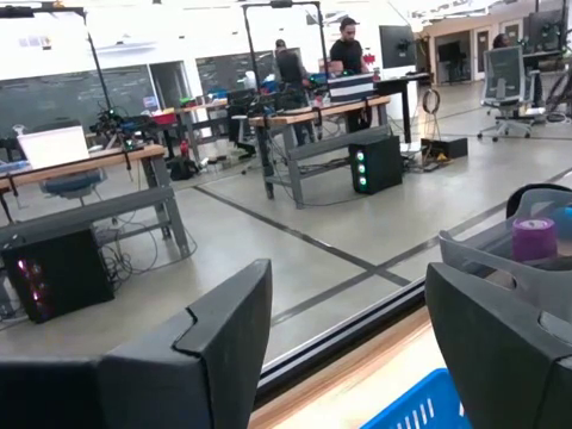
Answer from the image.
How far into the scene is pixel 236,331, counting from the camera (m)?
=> The distance from the camera to pixel 236,331 is 0.07 m.
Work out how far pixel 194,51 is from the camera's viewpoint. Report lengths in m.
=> From where the picture was taken, pixel 194,51 is about 4.53 m away.
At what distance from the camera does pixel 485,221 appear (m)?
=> From the viewpoint of this photo, pixel 485,221 is 2.51 m away.
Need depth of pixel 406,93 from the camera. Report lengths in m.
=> In this image, the depth of pixel 406,93 is roughly 3.80 m.
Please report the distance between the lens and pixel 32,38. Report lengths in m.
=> The z-distance from the camera to pixel 32,38 is 3.69 m.
